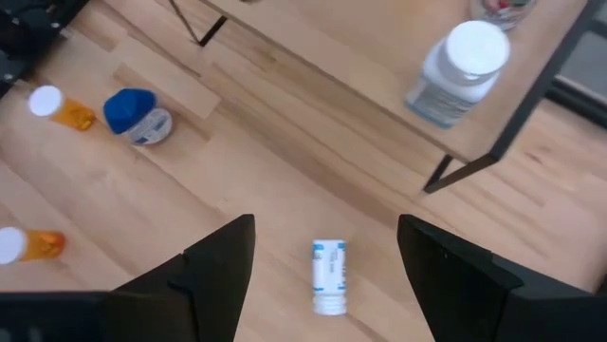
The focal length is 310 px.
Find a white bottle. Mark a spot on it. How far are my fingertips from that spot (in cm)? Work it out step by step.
Where the fingertips would meet: pixel (330, 226), depth: about 10.9 cm
White bottle: pixel (329, 276), depth: about 34.6 cm
Ahead = object depth - fingertip depth = 34.6 - 10.9 = 23.7 cm
Right of the fingertips: about 2.2 cm
Down from the fingertips: about 9.7 cm
Distance = sqrt(ahead^2 + right^2 + down^2) = sqrt(23.7^2 + 2.2^2 + 9.7^2) = 25.7 cm
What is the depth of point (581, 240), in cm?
37.7
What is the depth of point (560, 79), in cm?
40.5
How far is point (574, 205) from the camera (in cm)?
38.6
